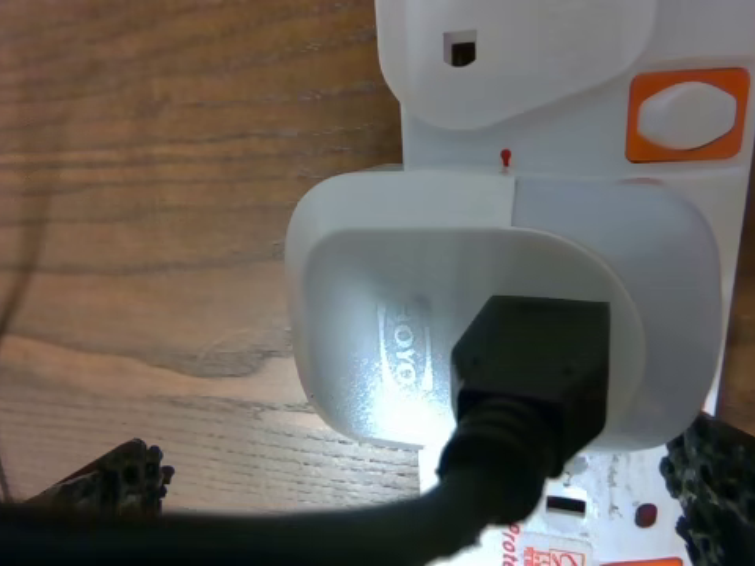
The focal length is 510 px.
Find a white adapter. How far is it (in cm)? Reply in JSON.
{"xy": [563, 195], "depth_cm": 7.3}
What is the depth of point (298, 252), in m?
0.085
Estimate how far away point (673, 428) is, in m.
0.074
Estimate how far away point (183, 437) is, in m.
0.183
